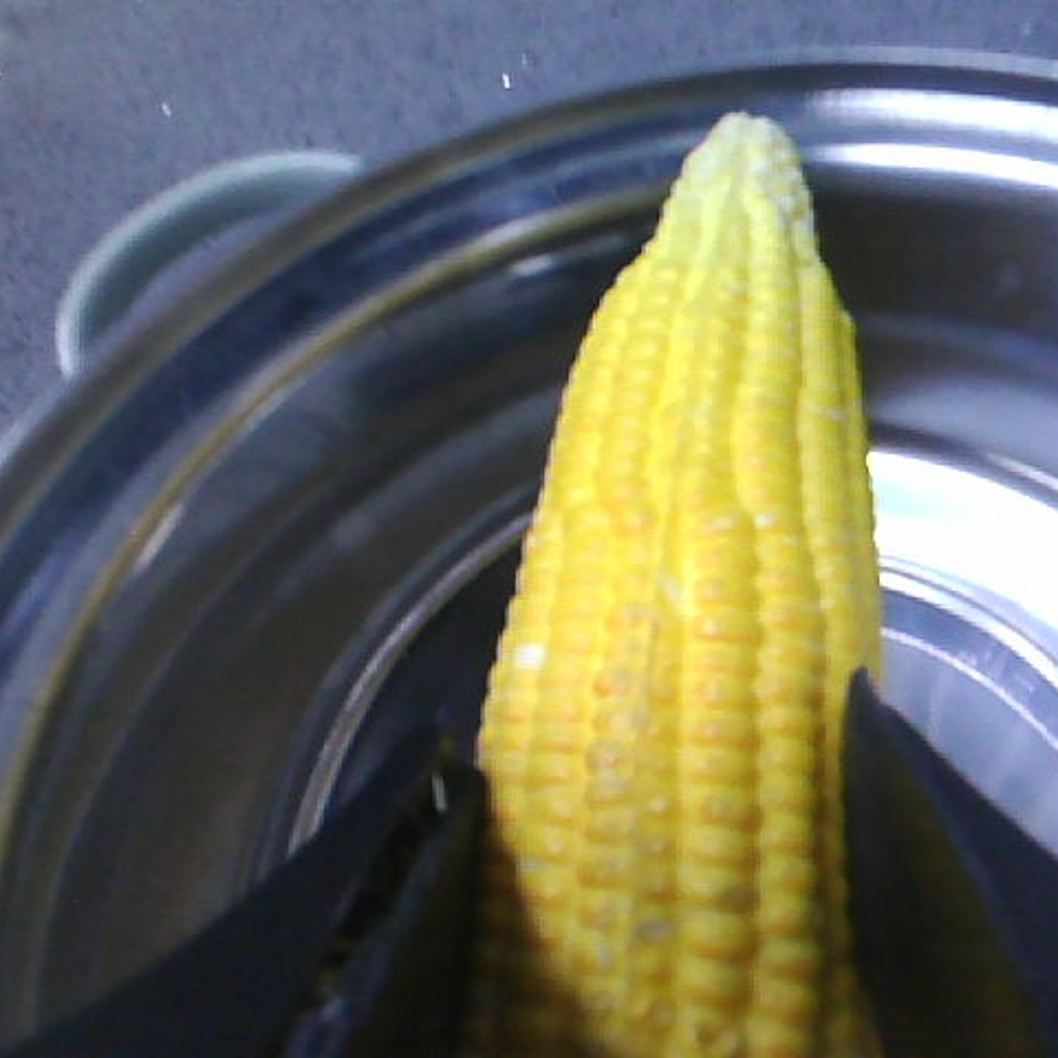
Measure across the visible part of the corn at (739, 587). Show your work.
Actual size: about 3.7 cm
Edge pixels: (519, 583), (876, 590)
Size in pixels = sqrt((876 - 519)^2 + (590 - 583)^2) = 357 px
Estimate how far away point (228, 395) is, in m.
0.174
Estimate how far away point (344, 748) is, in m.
0.192
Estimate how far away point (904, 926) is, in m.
0.075
